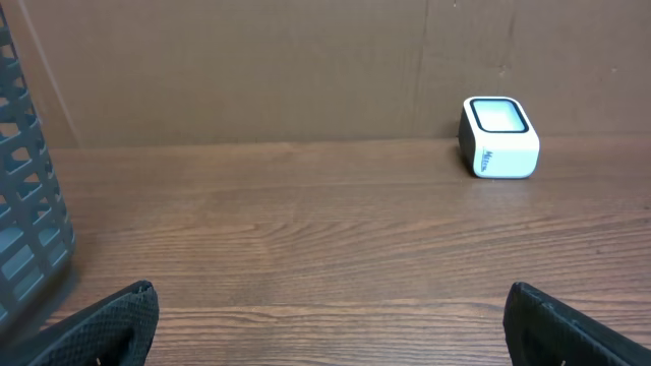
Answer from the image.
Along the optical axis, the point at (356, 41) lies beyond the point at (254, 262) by 21cm.
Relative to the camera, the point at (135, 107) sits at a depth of 62cm.
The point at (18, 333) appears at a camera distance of 27cm.
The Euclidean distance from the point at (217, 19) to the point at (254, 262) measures 42cm.
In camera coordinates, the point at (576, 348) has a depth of 6cm.
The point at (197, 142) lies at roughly 65cm from the camera.
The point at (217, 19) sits 54cm from the camera.
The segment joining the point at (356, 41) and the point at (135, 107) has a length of 43cm.
